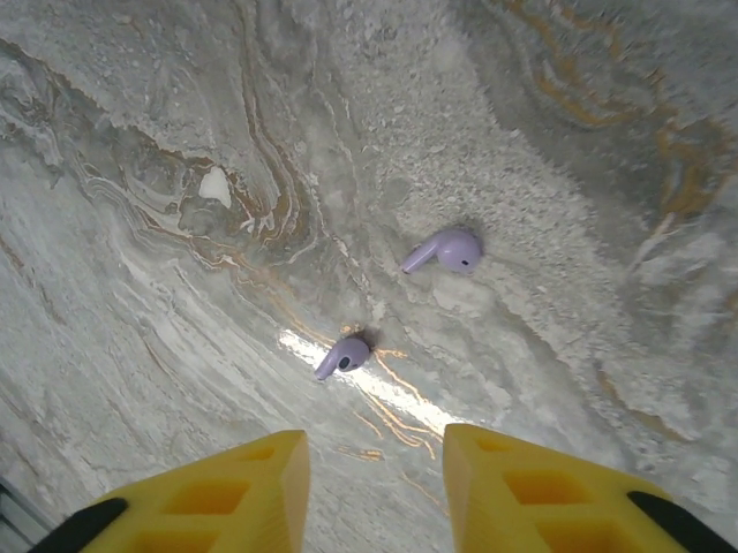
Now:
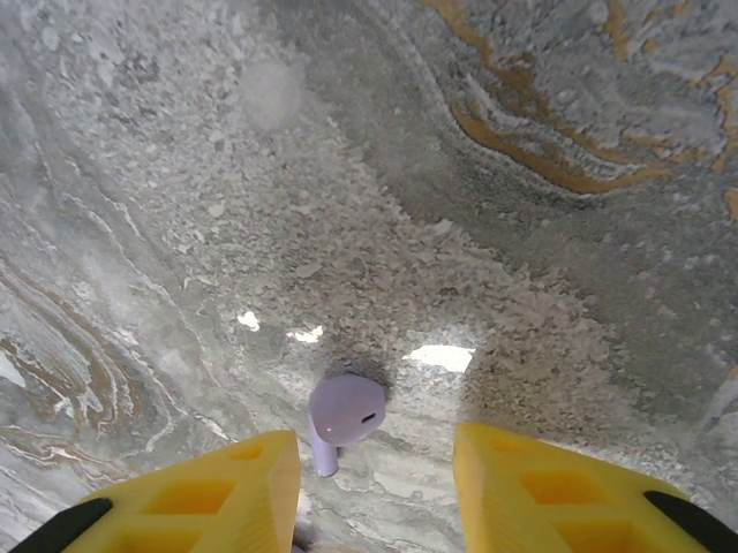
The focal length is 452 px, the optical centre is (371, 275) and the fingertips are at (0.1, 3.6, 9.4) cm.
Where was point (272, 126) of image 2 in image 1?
[444, 70]
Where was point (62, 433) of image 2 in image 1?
[236, 245]
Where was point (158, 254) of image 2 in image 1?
[355, 130]
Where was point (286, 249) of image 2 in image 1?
[429, 135]
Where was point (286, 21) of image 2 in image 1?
[467, 23]
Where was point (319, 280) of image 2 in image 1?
[441, 155]
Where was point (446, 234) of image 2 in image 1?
[515, 137]
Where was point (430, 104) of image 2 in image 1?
[524, 71]
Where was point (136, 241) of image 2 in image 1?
[345, 121]
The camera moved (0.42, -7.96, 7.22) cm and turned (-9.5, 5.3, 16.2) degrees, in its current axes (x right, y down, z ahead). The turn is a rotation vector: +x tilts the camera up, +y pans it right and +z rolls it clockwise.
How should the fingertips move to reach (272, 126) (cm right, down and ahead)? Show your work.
In image 1: (444, 70)
Lens distortion: small
With the camera's turn undone = (444, 70) rotated by (9.5, -5.3, -16.2) degrees = (331, -34)
Shift in y = -34 − 126 = -160 px
Pixels from centre = -34 − 275 = -309 px
Depth = (focal length × move down − pixels from centre × move ahead) / shift = (452 × (-7.96) − (-309) × 7.22) / (-160) = (-3597.92 − (-2230.98)) / (-160) = -1366.94 / (-160) = 8.5 cm
Right of the camera = (x − centre x) × depth / focal length = (272 − 371) × 8.5 / 452 = -1.9 cm
Down from the camera = (y − centre y) × depth / focal length = (126 − 275) × 8.5 / 452 = -2.8 cm
From the fingertips = (right, down, depth) − fingertips = (-1.9, -2.8, 8.5) − (0.1, 3.6, 9.4) = (-2.0, -6.4, -0.9) cm
Between the fingers? no
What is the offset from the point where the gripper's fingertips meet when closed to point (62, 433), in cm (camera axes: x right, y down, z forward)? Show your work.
In image 1: (236, 245)
Lens distortion: small
With the camera's turn undone = (236, 245) rotated by (9.5, -5.3, -16.2) degrees = (172, 214)
Shift in y = 214 − 433 = -219 px
Pixels from centre = 214 − 275 = -61 px
Depth = (focal length × move down − pixels from centre × move ahead) / shift = (452 × (-7.96) − (-61) × 7.22) / (-219) = (-3597.92 − (-440.42)) / (-219) = -3157.5 / (-219) = 14.4 cm
Right of the camera ≈ -10.0 cm
Down from the camera ≈ 5.1 cm
From the fingertips = (right, down, depth) − fingertips = (-10.0, 5.1, 14.4) − (0.1, 3.6, 9.4) = (-10.1, 1.5, 5.0) cm
Between the fingers? no
